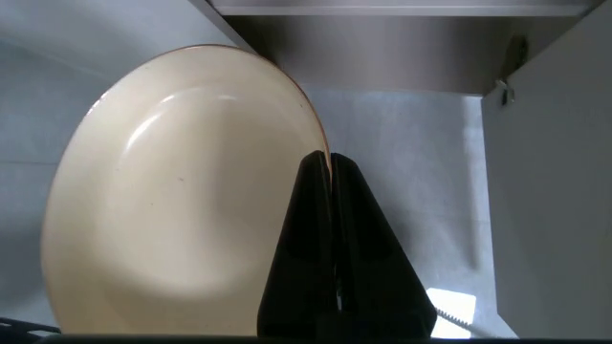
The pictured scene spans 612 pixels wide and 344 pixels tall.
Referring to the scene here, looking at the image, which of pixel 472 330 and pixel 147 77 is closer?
pixel 147 77

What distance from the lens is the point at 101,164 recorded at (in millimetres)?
161

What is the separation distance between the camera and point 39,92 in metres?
0.597

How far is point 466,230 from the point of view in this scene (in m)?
0.693

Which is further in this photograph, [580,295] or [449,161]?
[449,161]

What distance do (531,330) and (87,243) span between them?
0.541m

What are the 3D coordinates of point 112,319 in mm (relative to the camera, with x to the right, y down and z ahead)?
(-90, 69, 144)

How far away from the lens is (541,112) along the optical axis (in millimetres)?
351

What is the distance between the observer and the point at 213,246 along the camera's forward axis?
0.160 metres

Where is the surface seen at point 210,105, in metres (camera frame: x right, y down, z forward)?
(-0.050, -0.035, 0.165)

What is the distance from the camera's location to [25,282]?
624 millimetres

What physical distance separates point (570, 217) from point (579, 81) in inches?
5.23

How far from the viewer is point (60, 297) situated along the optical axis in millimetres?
140

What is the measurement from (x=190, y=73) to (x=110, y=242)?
0.315ft

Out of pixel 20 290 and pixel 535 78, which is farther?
pixel 20 290

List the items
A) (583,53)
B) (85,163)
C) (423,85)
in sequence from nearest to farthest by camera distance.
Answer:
1. (85,163)
2. (583,53)
3. (423,85)

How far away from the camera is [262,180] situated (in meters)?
0.157

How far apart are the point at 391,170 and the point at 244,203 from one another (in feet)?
2.047

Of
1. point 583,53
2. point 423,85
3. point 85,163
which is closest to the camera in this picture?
point 85,163

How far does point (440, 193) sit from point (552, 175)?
14.85 inches

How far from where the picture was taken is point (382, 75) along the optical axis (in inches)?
24.21

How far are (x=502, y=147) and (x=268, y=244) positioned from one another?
455 mm

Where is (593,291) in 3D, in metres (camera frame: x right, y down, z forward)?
(0.268, 0.113, 0.292)
